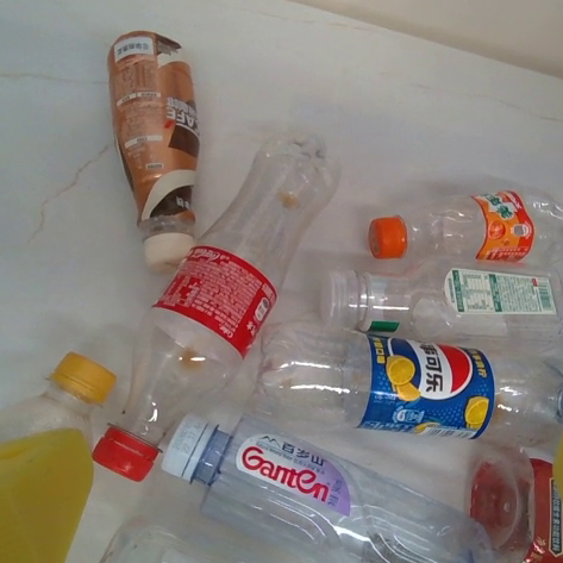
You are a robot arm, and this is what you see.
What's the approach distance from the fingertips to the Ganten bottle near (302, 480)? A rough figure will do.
Approximately 0.10 m.
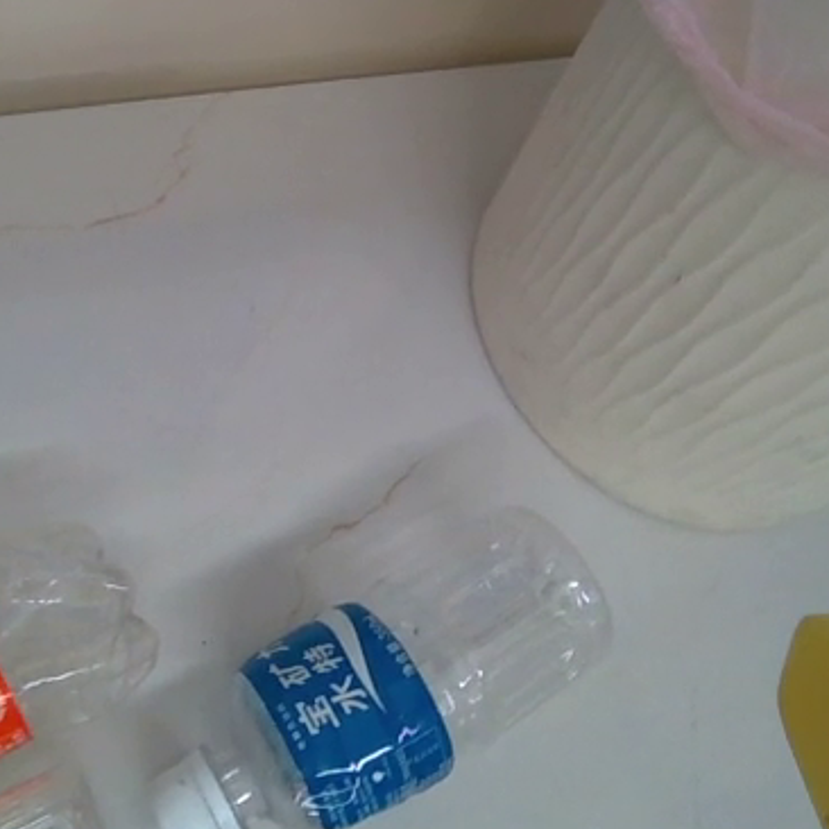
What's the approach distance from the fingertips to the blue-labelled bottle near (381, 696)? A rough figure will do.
Approximately 0.13 m.
